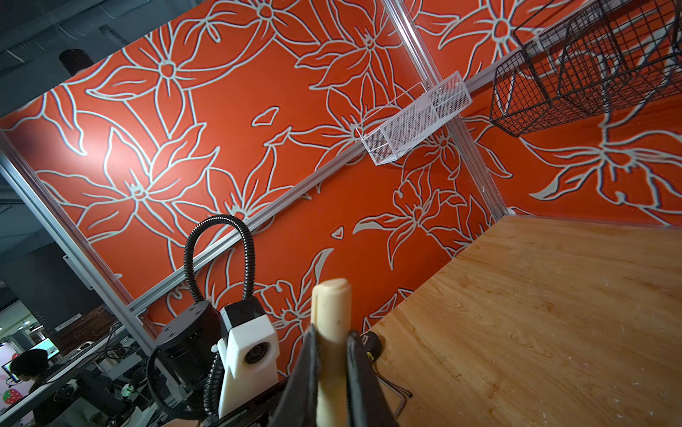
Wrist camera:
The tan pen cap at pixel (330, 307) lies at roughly 0.09 m from the camera.
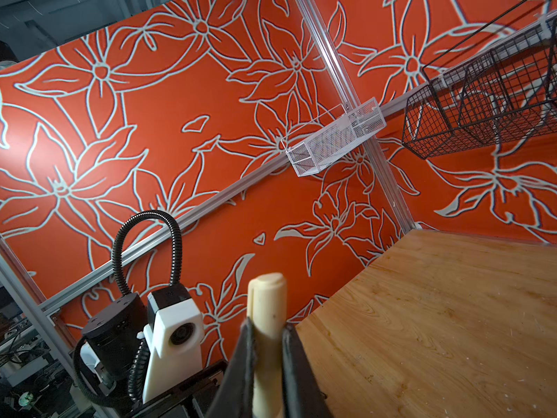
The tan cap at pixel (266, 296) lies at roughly 0.09 m from the camera.
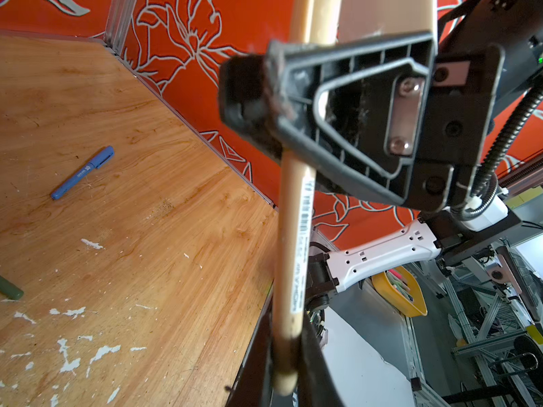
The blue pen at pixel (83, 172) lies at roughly 0.40 m from the camera.
